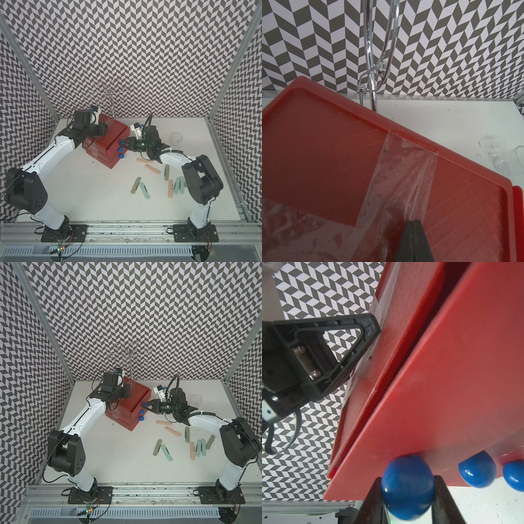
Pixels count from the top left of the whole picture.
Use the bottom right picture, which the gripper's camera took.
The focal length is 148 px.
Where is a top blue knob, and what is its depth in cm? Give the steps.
Location: (407, 488)
Endpoints: (381, 488), (434, 486)
Size in pixels = sqrt((434 - 381)^2 + (488 - 486)^2) = 53 px
True size ≈ 2.8 cm
Distance from the camera = focal length * true size / size in pixels = 148 * 2.8 / 53 = 7.8 cm
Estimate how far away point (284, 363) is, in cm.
12.9
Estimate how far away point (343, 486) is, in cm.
12.1
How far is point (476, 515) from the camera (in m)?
0.22
